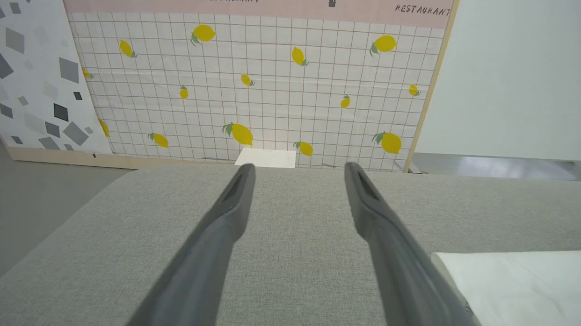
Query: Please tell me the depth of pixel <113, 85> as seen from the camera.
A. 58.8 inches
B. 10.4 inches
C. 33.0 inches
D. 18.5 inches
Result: C
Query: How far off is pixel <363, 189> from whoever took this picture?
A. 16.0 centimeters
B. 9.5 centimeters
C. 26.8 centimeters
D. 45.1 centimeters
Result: B
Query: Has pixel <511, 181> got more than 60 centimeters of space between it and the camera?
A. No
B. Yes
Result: A
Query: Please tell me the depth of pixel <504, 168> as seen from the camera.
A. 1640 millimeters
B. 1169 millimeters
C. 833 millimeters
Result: B
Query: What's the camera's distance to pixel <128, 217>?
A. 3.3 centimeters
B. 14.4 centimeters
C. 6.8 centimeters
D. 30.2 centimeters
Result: D
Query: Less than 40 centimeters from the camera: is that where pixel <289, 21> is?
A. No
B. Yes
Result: A
